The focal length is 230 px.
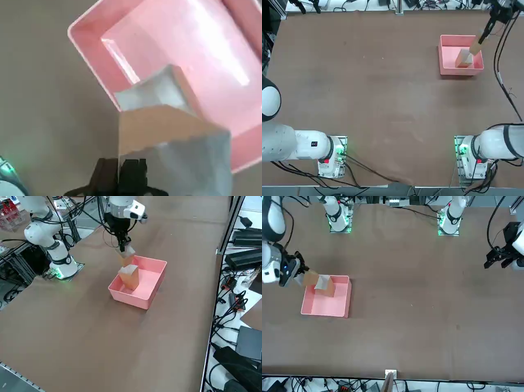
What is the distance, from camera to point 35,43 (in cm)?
49.1

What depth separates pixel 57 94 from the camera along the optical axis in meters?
0.496

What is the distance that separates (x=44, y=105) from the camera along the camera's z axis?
0.511m

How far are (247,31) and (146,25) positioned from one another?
17.3cm

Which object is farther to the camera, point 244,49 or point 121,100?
point 244,49

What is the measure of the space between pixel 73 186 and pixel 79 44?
34.0 centimetres

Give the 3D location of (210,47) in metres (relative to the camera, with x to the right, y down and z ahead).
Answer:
(0.139, -0.089, 0.393)

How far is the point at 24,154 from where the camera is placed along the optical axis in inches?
21.67

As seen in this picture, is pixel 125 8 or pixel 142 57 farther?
pixel 142 57

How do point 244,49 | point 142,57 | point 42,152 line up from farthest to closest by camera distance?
point 42,152
point 142,57
point 244,49

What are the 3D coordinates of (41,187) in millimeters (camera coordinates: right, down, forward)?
(-221, 221, 554)

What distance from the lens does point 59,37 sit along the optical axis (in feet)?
1.550

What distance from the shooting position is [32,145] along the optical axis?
53.9cm

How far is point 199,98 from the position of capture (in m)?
0.411

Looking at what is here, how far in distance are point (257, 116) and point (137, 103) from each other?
23.1 cm

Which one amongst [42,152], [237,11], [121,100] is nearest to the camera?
[121,100]

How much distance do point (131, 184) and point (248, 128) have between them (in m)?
0.353

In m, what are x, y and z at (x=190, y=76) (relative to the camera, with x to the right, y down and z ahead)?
(0.109, -0.039, 0.410)

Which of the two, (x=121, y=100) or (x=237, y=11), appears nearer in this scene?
(x=121, y=100)

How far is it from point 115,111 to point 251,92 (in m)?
0.257

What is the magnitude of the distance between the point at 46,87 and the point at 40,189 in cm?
25.9

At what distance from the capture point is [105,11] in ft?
1.212

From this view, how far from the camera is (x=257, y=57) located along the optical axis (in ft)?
1.229
